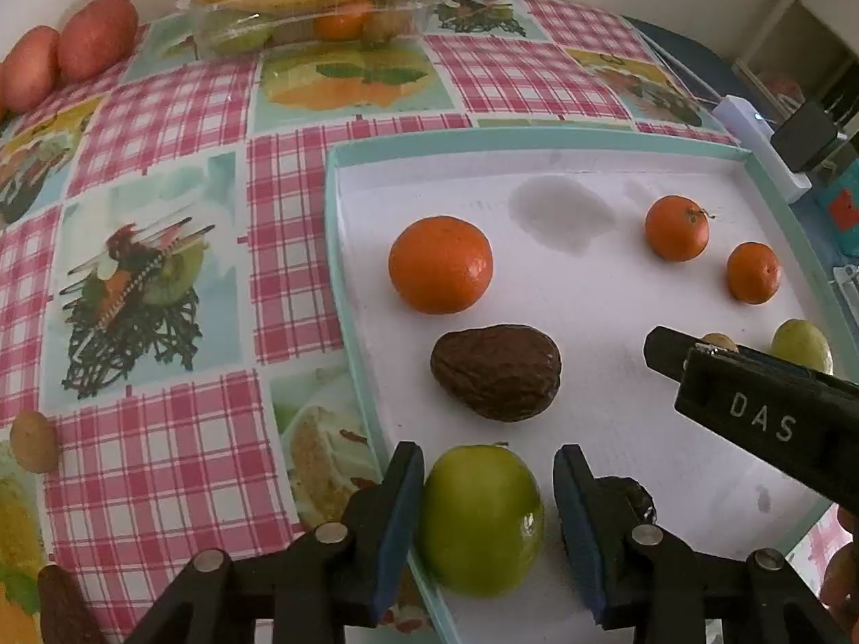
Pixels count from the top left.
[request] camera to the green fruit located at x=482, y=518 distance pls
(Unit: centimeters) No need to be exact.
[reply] 11 centimeters
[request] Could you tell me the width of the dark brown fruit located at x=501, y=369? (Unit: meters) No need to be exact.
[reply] 0.04 meters
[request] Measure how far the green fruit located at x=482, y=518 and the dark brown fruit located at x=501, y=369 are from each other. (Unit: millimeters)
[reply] 50 millimeters
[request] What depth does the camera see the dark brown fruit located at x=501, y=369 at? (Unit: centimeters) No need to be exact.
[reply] 14 centimeters
